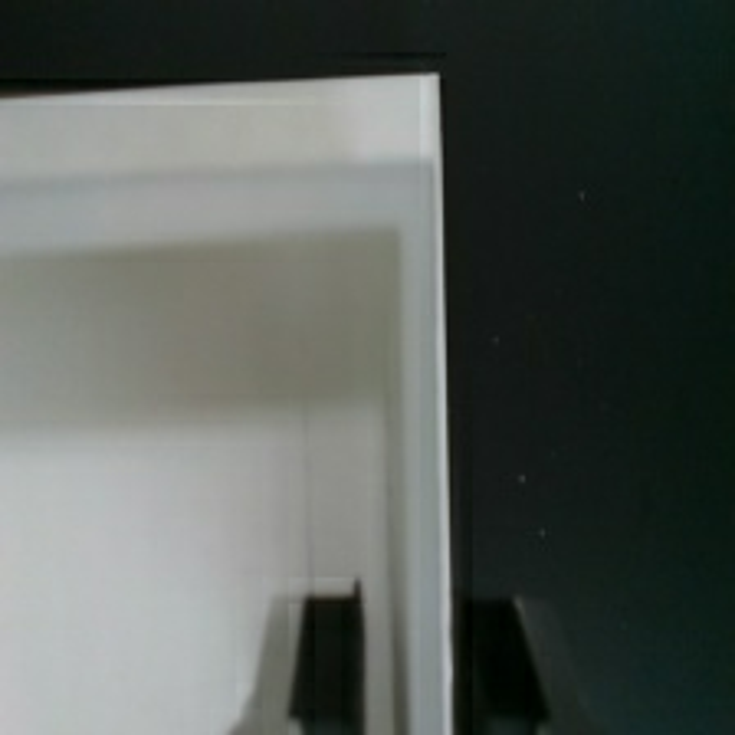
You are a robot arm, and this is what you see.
(1) How far off is point column 185, row 63 from whoever took this picture? Reply in plain English.
Solution: Looks like 169 mm.
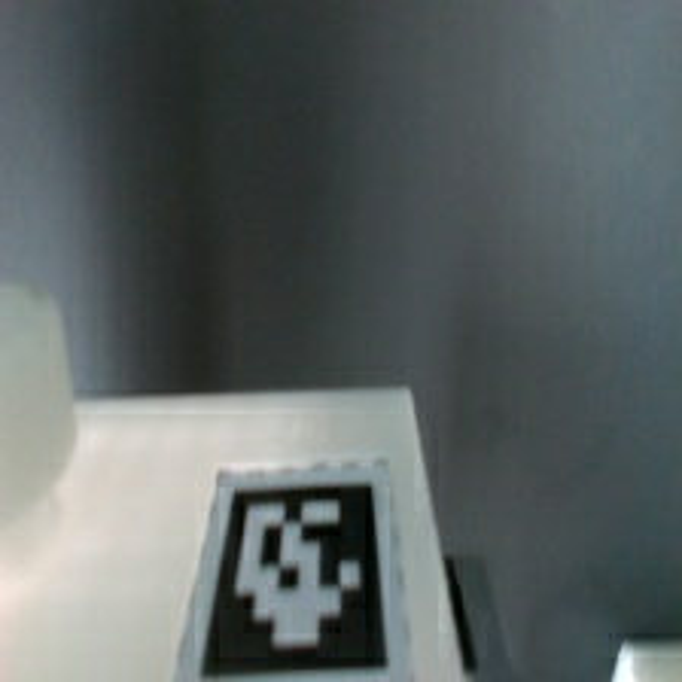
(2) How far off is point column 202, row 184 from whoever took this picture? Reply in plain English.
Solution: Looks like 130 mm.
